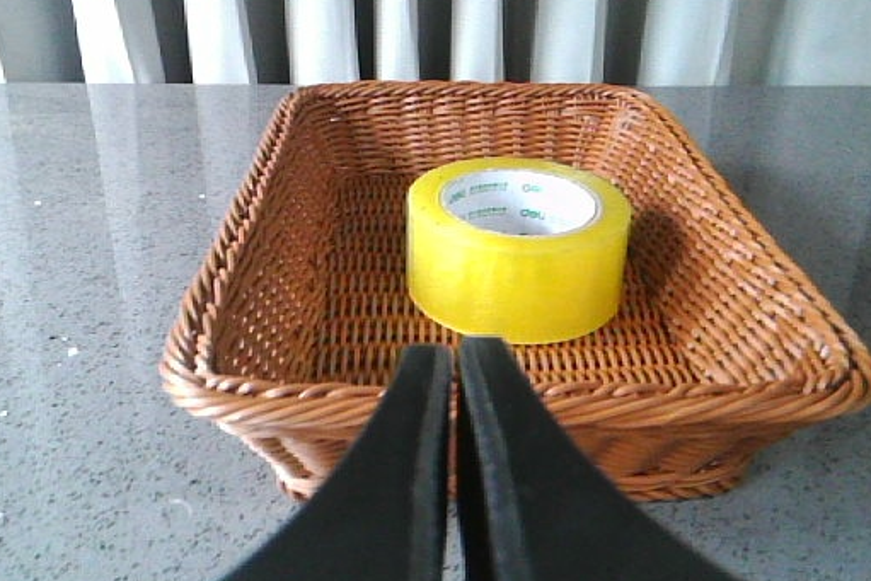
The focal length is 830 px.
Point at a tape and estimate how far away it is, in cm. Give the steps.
Position in the image: (522, 261)
Edges: (408, 236), (622, 264)
Size in the image = sqrt((622 - 408)^2 + (264 - 236)^2) = 216 px
Physical size: about 10.4 cm
Depth = focal length * physical size / size in the image = 830 * 10.4 / 216 = 40.0 cm
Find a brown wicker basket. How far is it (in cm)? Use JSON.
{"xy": [726, 355], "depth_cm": 35.7}
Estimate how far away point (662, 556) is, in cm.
6.6
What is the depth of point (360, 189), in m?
0.540
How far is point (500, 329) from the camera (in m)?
0.383
